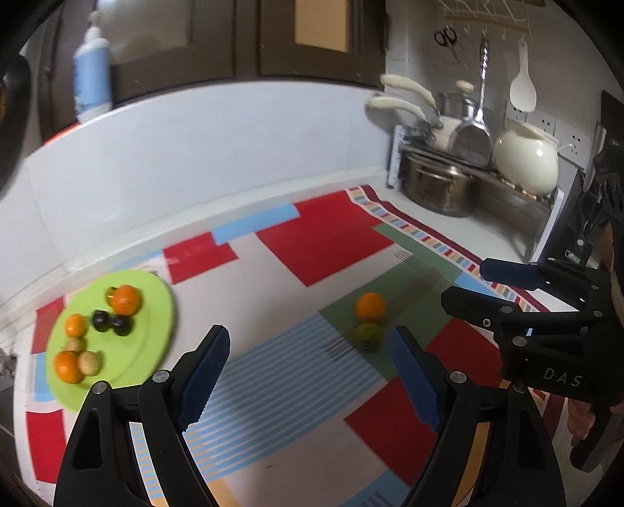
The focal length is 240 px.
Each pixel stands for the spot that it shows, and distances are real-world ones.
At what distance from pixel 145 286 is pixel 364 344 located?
10.73 inches

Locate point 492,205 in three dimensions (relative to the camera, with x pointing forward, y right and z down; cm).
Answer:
(49.8, 50.0, -16.2)

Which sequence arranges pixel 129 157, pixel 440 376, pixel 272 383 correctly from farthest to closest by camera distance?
pixel 129 157 > pixel 272 383 > pixel 440 376

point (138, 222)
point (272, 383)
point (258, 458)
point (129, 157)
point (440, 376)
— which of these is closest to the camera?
point (440, 376)

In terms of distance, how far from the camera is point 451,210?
0.449 metres

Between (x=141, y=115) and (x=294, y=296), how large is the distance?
0.319m

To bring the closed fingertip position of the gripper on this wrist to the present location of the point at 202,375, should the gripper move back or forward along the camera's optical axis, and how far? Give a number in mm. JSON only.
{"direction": "back", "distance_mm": 53}

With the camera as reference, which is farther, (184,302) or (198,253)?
(198,253)

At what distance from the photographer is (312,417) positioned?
6.59 inches

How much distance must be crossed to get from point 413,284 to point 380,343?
108 millimetres

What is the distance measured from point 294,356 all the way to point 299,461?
0.101m

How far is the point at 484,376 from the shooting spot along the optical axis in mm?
180

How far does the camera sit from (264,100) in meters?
0.305

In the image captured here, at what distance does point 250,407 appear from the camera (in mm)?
172

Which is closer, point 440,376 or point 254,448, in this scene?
point 440,376

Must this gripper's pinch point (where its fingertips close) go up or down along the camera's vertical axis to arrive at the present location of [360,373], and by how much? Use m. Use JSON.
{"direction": "down", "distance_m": 0.065}

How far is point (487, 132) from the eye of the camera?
0.321 meters

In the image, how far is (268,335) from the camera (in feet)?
0.765

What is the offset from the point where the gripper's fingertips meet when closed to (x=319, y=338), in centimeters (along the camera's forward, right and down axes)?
(10.1, 1.0, 3.9)

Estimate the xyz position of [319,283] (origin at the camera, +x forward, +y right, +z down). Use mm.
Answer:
(294, 12, 23)

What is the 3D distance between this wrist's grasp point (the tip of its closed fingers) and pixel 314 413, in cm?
9.7

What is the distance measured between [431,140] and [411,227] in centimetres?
21.6

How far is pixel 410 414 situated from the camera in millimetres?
164

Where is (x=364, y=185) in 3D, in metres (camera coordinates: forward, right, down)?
(0.498, 0.121, -0.174)

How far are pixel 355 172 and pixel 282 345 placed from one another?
1.354 feet

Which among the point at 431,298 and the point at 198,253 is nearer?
the point at 431,298

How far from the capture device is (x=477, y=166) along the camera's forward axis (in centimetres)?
36.4
